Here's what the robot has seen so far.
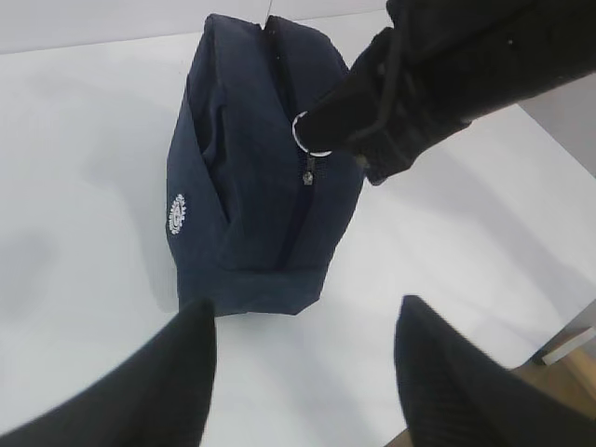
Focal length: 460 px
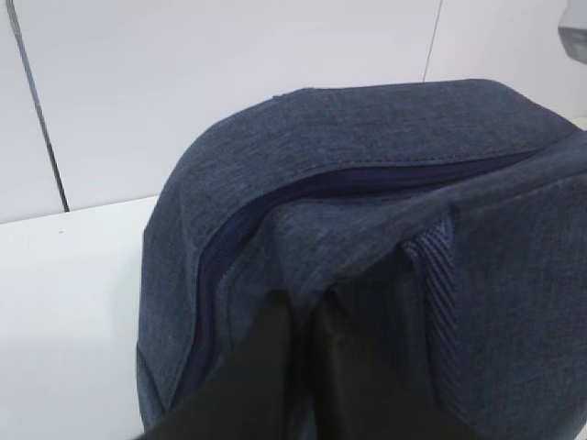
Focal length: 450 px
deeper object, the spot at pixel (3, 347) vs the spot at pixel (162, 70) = The spot at pixel (162, 70).
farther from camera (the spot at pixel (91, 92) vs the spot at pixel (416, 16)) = The spot at pixel (416, 16).
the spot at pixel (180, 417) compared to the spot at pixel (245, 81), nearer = The spot at pixel (180, 417).
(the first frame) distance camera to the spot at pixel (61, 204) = 16.7 inches.
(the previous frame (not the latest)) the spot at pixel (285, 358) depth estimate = 15.9 inches.
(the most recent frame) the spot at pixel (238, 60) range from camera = 15.8 inches.
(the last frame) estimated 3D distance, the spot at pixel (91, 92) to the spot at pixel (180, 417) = 14.1 inches.
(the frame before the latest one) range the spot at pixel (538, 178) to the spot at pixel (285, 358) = 19.1 inches.
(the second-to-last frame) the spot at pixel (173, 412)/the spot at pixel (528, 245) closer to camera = The spot at pixel (173, 412).
